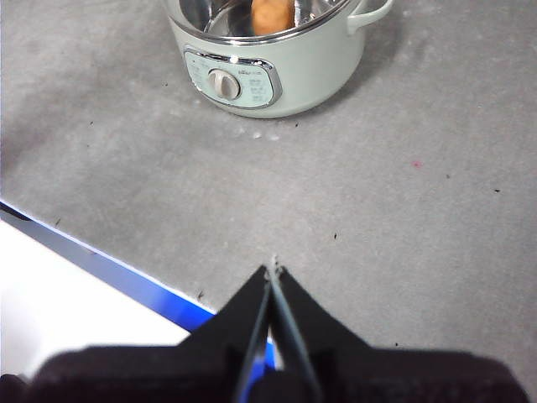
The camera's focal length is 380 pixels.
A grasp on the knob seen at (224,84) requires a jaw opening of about 40 millimeters.
